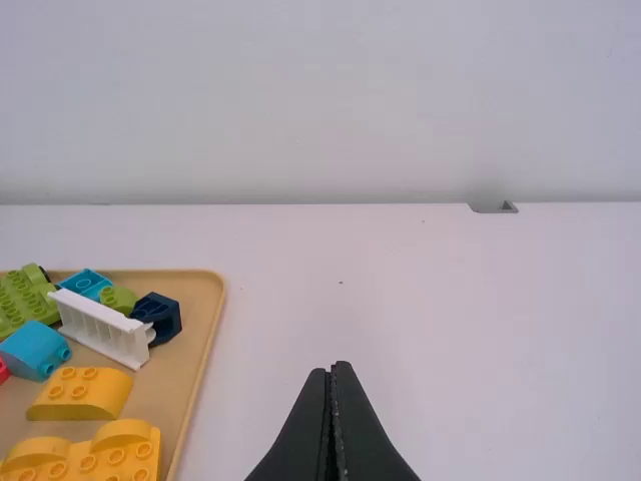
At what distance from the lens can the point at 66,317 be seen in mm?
340

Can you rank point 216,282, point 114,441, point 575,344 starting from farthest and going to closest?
point 216,282
point 575,344
point 114,441

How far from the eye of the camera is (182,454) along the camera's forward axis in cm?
26.5

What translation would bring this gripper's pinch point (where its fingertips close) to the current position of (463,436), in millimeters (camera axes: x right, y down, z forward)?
(95, 102, 181)

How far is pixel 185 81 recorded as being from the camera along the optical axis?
1.650ft

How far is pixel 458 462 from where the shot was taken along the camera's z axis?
26.1 cm

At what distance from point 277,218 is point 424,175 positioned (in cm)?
22.6

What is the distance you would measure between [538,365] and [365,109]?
369 millimetres

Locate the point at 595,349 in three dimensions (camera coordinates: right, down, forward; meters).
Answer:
(0.236, 0.093, 0.344)

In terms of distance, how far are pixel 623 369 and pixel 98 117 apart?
65.6cm

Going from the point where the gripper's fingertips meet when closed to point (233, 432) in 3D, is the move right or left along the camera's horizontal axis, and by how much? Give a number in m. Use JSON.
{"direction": "left", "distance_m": 0.069}

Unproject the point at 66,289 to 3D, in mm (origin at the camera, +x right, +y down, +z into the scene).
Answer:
(-230, 39, 339)

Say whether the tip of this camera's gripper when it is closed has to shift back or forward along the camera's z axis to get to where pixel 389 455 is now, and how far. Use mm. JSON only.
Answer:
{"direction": "back", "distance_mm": 39}

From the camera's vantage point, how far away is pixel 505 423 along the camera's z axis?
0.934 ft

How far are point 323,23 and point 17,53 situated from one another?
0.381m

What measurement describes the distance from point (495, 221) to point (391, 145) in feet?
0.581

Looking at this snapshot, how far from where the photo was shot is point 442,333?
35.8 centimetres

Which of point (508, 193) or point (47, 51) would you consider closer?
point (47, 51)

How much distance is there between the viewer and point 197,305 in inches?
15.12

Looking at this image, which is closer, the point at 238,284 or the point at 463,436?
the point at 463,436

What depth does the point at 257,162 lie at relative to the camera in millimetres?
564

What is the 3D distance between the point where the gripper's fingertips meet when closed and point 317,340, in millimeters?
261

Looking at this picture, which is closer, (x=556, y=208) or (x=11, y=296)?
(x=11, y=296)

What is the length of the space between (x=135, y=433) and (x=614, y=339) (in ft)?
1.313

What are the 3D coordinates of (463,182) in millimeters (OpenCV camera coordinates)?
(201, -92, 587)

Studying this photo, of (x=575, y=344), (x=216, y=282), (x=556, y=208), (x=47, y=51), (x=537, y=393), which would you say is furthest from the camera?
(x=556, y=208)

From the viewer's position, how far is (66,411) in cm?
27.7
